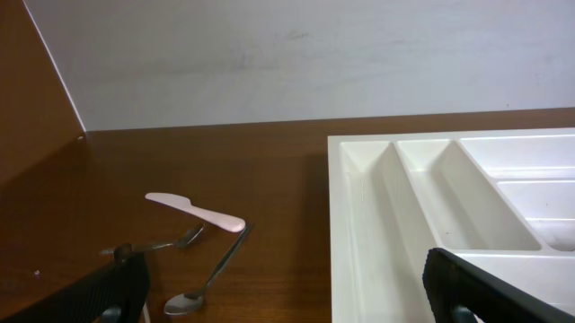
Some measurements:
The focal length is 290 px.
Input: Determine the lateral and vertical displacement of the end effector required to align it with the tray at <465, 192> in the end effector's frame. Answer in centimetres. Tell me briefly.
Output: Move 21.5 centimetres to the right and 11.5 centimetres down.
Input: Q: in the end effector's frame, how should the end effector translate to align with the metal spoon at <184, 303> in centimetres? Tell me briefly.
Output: Roughly 9.5 centimetres to the left and 16.3 centimetres down.
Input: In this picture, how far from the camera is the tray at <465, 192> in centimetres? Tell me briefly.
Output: Roughly 35.0 centimetres.
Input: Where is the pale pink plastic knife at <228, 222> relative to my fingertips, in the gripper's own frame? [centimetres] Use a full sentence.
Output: It's 7.4 centimetres to the left, 15.4 centimetres down and 22.0 centimetres forward in the gripper's frame.
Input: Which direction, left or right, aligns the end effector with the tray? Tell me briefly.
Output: right
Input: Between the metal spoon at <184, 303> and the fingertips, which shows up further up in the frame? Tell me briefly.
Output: In the frame, the fingertips appear further up.
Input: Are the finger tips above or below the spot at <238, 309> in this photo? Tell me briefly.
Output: The finger tips appear above the spot at <238, 309> in the photo.
